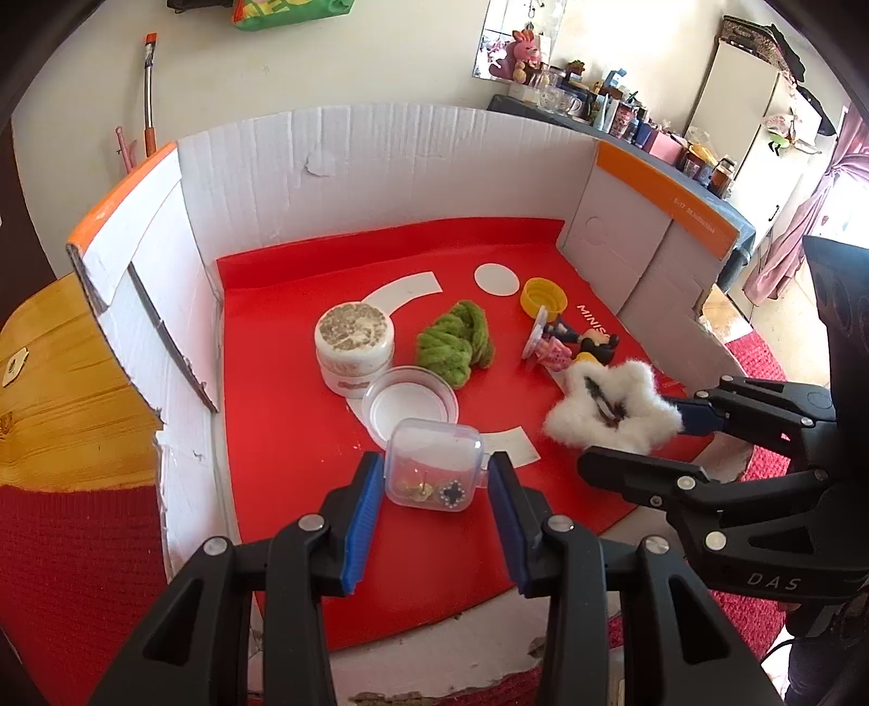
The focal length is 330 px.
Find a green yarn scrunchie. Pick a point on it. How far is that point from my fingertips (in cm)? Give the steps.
Where the fingertips would meet: pixel (434, 463), depth ≈ 13.1 cm
Green yarn scrunchie: pixel (454, 344), depth ≈ 15.6 cm
Forward = object depth - fingertip depth = 15.6 - 13.1 = 2.5 cm
Right of the fingertips ≈ 0.9 cm
Down from the fingertips ≈ -5.0 cm
Straight-line distance = sqrt(forward^2 + right^2 + down^2) = sqrt(2.5^2 + 0.9^2 + (-5.0)^2) = 5.7 cm
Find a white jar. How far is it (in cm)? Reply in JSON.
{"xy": [354, 336], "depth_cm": 13.4}
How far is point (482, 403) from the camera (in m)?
0.161
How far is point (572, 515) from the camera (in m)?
0.128
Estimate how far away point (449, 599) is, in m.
0.102
